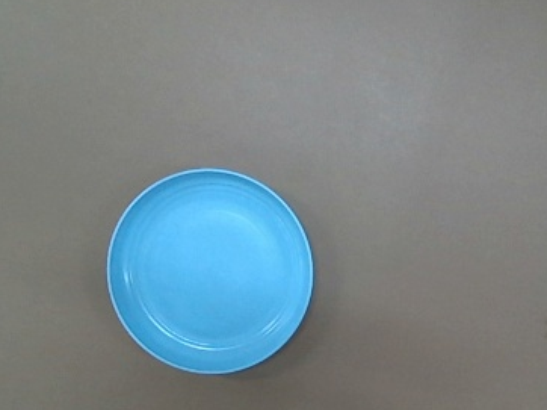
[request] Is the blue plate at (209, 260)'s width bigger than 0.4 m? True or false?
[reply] false
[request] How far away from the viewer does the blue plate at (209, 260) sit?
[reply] 579 mm
